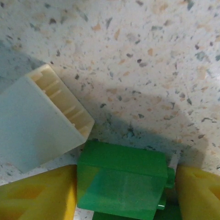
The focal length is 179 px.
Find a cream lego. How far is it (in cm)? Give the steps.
Location: (28, 124)
Edges: (5, 90), (59, 156)
Span in pixels = sqrt((59 - 5)^2 + (156 - 90)^2) = 85 px
Physical span ≈ 3.1 cm
Depth = focal length * physical span / span in pixels = 179 * 3.1 / 85 = 6.5 cm
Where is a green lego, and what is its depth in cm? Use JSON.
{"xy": [122, 181], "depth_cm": 7.6}
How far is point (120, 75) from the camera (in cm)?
7.0
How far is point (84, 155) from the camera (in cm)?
7.8
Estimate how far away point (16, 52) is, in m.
0.070
